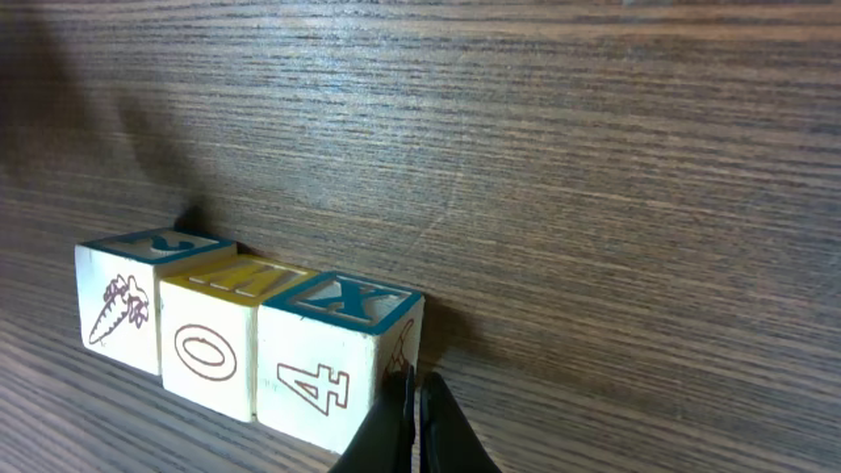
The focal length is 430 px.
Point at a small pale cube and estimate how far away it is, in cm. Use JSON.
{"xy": [214, 294], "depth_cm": 9.6}
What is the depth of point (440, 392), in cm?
8.0
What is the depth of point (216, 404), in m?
0.100
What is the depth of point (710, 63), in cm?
8.0
